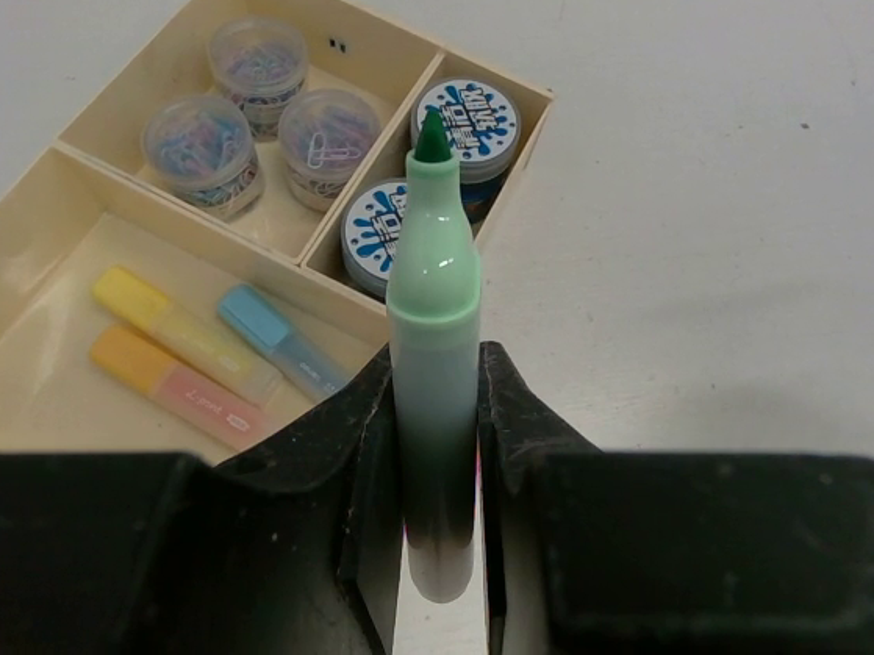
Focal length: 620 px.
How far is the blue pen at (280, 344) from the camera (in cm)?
34.1
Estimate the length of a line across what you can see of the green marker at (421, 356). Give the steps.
Actual size: about 1.4 cm
Opposite edges: (391, 356), (477, 356)
Size in the image = 477 - 391 = 86 px
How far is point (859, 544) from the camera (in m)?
0.03
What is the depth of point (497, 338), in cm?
38.4
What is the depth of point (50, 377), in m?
0.34
